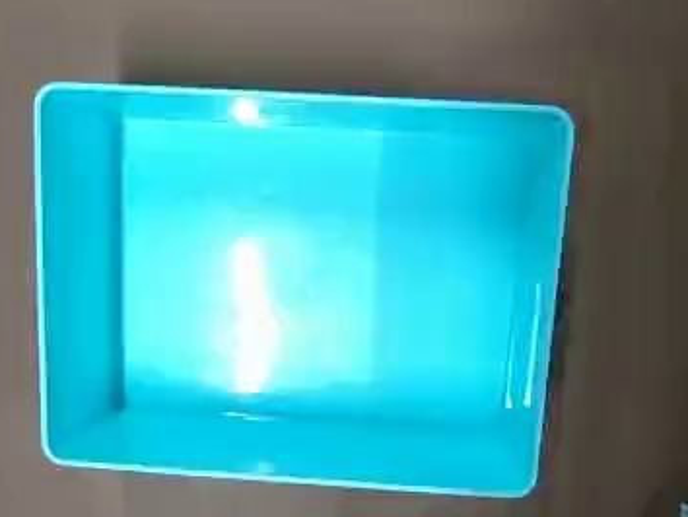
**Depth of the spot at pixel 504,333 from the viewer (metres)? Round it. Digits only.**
0.56

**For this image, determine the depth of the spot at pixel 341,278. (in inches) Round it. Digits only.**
22

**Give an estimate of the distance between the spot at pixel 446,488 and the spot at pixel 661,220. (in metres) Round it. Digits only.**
0.25

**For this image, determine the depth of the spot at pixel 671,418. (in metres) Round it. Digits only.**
0.56

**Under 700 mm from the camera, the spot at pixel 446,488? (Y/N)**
Y.

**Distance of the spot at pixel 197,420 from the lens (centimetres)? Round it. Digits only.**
56

